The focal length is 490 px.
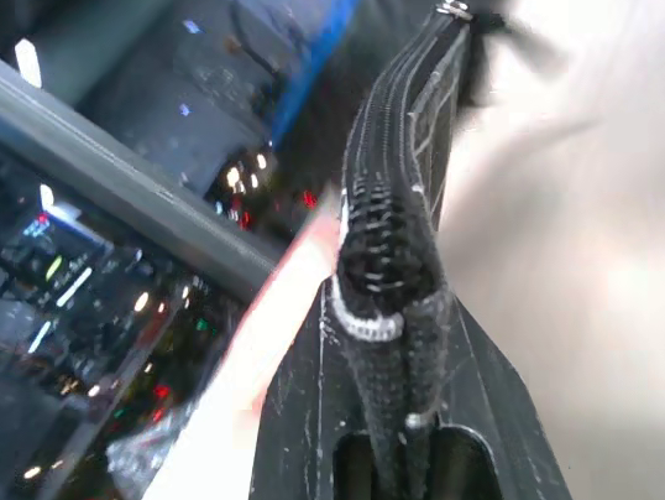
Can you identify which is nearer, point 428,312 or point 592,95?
point 428,312

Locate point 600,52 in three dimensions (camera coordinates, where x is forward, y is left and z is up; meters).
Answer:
(0.264, -0.145, 0.107)

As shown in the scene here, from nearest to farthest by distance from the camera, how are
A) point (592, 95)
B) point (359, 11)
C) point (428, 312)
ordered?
point (428, 312), point (592, 95), point (359, 11)

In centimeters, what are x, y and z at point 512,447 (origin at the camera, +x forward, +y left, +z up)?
(5.8, -2.2, -2.4)

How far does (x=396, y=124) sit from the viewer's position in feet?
0.250

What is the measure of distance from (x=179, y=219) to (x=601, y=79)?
67.0 cm

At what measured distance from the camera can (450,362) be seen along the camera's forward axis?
0.067 meters

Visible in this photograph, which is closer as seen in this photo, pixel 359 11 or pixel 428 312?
pixel 428 312

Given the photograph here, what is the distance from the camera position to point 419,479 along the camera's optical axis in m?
0.059

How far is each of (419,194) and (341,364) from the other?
2.5 centimetres

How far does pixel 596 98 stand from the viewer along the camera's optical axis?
0.237m

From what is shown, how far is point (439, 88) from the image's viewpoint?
0.325ft

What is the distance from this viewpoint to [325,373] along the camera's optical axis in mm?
65

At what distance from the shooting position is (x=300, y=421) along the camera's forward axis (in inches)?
2.40

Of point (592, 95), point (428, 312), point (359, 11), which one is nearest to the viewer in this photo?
point (428, 312)

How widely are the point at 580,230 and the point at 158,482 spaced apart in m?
0.517

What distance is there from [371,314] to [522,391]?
28 mm

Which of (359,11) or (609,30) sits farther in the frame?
(359,11)

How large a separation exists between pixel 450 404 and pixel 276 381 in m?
0.023

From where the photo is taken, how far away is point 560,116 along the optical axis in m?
0.254

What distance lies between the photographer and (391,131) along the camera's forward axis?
74 mm

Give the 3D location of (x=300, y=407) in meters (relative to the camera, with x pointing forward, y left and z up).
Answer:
(0.063, 0.004, -0.020)

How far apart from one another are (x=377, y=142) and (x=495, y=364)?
1.41 inches
